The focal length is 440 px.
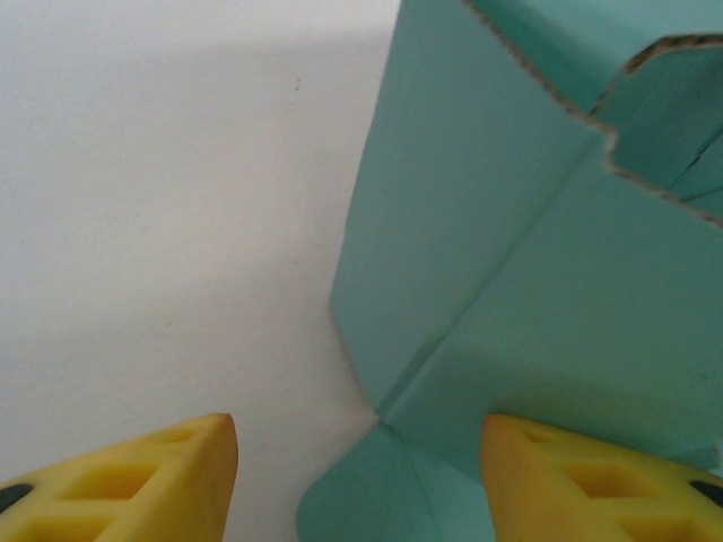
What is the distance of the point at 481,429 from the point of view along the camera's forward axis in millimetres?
101

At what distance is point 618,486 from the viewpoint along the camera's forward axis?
70 millimetres

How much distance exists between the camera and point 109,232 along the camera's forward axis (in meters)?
0.14

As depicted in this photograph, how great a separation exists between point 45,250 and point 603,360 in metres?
0.15

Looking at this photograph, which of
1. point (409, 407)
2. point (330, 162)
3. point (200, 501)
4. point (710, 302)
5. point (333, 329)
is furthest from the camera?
point (330, 162)

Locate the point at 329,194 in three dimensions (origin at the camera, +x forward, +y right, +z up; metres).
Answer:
(0.159, -0.010, 0.027)

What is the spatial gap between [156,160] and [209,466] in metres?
0.11

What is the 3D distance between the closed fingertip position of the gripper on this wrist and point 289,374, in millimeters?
47

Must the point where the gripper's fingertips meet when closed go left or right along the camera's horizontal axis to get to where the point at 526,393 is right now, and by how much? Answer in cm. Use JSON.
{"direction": "right", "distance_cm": 2.9}

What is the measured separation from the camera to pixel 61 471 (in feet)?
0.22

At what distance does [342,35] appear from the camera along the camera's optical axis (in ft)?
0.61

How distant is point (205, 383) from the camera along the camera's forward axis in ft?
0.42

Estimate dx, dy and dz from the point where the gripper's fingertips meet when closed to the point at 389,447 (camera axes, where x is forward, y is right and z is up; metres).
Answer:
(0.041, 0.008, -0.019)

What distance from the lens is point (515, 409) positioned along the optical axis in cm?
8.6

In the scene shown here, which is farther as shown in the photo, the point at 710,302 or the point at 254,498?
the point at 254,498

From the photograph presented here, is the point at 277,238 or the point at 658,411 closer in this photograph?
the point at 658,411

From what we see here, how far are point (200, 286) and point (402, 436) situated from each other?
7.7 cm

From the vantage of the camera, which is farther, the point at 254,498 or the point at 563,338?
the point at 254,498

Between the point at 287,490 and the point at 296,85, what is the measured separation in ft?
0.47

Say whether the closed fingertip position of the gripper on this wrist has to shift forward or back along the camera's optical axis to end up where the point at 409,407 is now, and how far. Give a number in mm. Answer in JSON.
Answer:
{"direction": "forward", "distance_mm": 21}

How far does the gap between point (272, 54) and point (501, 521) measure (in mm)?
173

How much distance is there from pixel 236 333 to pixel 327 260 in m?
0.04

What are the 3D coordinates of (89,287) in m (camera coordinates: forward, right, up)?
(0.129, -0.079, -0.005)

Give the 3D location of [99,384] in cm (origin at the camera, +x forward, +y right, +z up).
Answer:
(12.1, -7.1, -3.1)

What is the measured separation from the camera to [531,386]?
0.258ft

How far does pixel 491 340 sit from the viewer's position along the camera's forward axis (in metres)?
0.07

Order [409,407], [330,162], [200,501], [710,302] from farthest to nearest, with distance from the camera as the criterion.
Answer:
1. [330,162]
2. [409,407]
3. [200,501]
4. [710,302]
